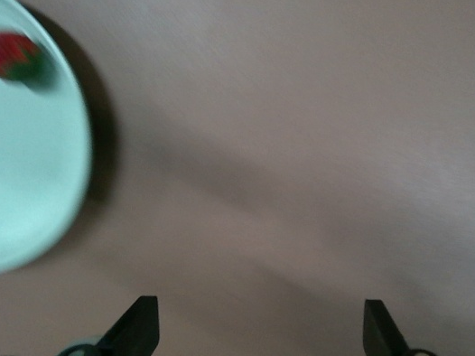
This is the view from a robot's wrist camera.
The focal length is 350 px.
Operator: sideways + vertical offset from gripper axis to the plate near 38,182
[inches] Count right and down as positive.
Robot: (-6.5, -2.3)
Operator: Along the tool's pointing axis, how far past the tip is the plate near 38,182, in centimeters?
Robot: 8.8
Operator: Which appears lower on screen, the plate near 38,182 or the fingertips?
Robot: the fingertips
